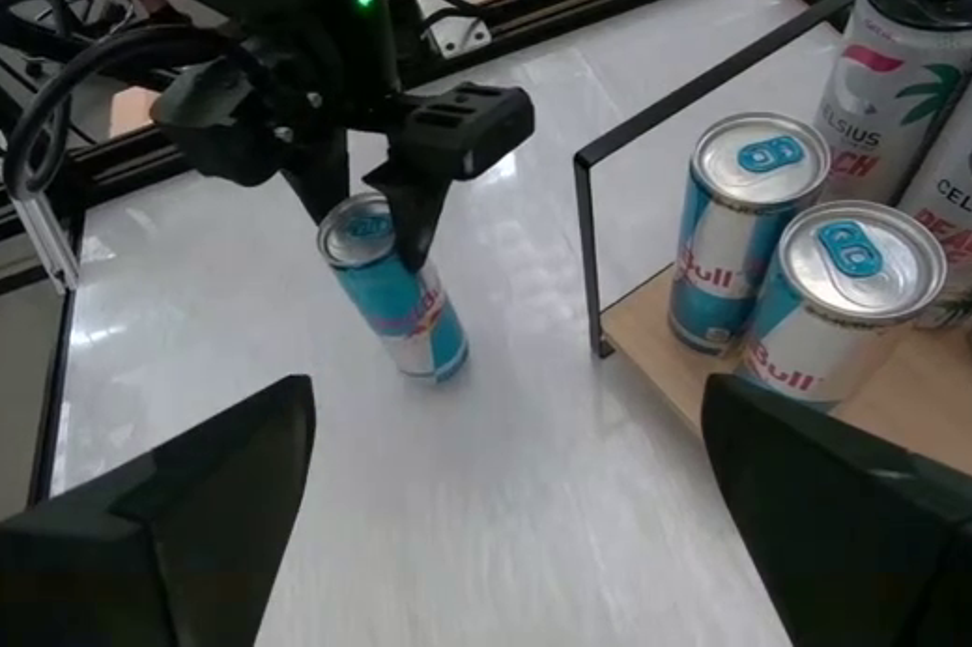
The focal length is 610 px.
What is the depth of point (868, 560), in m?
0.07
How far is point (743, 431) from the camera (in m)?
0.09
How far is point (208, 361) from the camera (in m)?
0.48
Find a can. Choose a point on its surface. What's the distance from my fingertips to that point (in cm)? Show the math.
Where the fingertips would meet: at (510, 413), depth ~ 10.9 cm
Can: at (400, 298), depth ~ 34.2 cm
Ahead = object depth - fingertip depth = 34.2 - 10.9 = 23.3 cm
Right of the fingertips ~ -3.9 cm
Down from the fingertips ~ -2.5 cm
Distance = sqrt(ahead**2 + right**2 + down**2) = sqrt(23.3**2 + (-3.9)**2 + (-2.5)**2) = 23.8 cm
